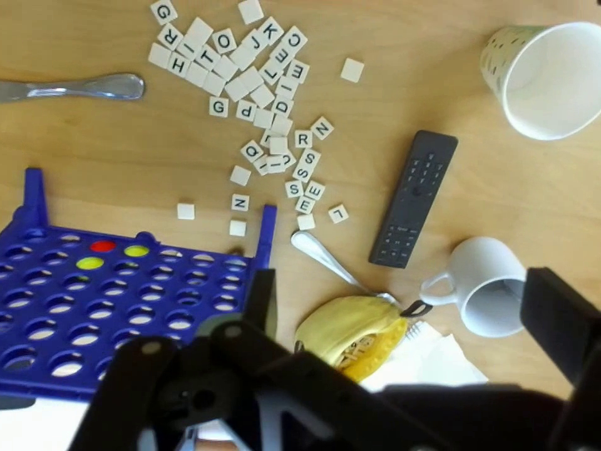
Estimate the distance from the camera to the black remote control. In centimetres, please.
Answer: 48.2 centimetres.
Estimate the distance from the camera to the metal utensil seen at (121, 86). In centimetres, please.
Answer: 47.1 centimetres.
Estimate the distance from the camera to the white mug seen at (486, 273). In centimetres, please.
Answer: 47.9 centimetres.
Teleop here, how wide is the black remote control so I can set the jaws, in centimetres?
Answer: 4.4 centimetres.
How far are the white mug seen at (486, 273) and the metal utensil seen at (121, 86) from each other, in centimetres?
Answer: 42.3 centimetres.
